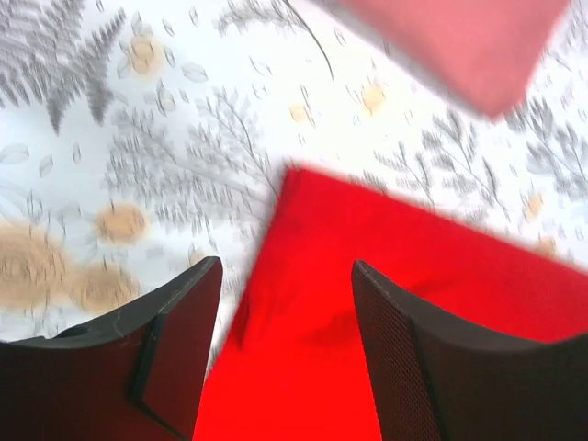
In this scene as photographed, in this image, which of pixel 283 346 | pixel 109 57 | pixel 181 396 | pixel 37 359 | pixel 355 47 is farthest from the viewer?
pixel 283 346

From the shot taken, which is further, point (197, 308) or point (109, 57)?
point (109, 57)

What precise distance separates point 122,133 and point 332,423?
226 millimetres

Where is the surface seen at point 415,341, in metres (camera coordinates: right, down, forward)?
(0.028, 0.025, 0.077)

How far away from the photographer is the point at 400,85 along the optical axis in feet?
0.64

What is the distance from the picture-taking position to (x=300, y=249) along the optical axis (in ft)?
0.65

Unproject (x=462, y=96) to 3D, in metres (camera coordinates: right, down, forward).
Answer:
(0.092, -0.067, 0.187)

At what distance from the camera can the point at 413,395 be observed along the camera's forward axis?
0.256 ft

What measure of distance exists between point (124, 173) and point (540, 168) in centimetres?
25.0

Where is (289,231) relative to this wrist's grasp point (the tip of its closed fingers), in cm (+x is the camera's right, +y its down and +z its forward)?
(0.3, -1.4, 4.4)

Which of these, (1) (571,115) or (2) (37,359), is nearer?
(2) (37,359)

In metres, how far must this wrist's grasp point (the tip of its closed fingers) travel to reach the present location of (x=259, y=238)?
0.05

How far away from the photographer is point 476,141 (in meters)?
0.21

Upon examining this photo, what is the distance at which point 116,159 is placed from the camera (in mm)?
173

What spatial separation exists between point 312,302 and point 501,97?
0.495 feet

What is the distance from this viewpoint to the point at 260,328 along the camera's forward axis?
211 mm

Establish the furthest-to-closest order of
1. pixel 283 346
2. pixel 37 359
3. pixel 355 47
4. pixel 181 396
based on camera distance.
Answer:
pixel 283 346 → pixel 355 47 → pixel 181 396 → pixel 37 359

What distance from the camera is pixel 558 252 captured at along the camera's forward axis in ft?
0.83

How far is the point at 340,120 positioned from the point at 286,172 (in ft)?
0.13

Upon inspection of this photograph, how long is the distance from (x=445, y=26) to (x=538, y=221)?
0.508ft

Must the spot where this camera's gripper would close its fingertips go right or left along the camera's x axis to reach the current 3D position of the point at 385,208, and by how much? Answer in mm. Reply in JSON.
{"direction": "right", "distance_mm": 56}

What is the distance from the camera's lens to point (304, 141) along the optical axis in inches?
7.53

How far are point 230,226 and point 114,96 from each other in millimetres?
84

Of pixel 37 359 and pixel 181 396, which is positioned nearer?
pixel 37 359

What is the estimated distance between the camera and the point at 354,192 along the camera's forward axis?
192 millimetres

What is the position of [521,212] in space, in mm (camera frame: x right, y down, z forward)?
(156, -7, 237)

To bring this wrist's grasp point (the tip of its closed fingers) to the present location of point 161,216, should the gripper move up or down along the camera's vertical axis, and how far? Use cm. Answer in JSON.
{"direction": "up", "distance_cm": 2.2}
